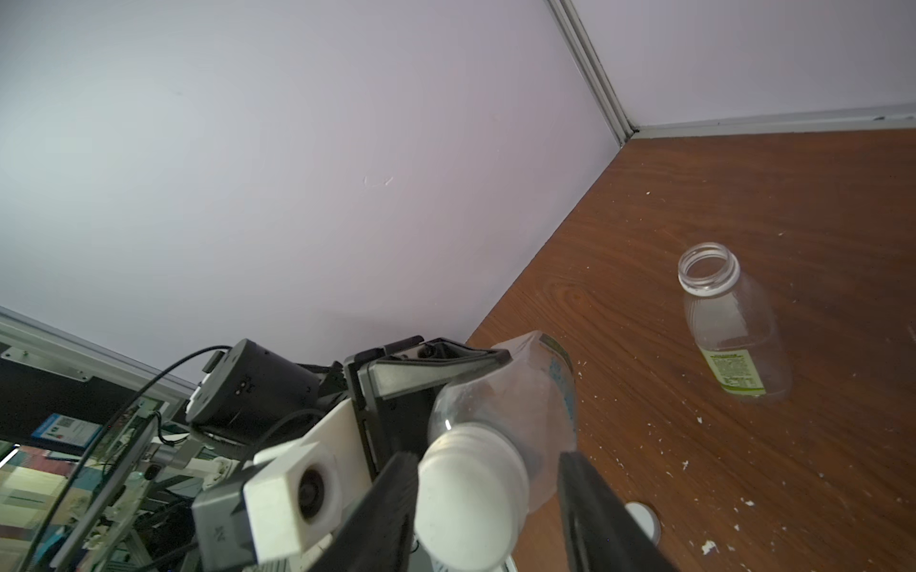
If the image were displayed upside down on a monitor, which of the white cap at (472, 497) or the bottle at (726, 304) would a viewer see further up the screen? the white cap
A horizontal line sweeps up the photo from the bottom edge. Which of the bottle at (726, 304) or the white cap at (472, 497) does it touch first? the white cap
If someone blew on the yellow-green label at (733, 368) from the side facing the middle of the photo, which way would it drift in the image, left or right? right
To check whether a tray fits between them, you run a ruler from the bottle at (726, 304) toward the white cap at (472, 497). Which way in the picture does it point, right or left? left
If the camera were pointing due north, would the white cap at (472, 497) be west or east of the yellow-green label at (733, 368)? west
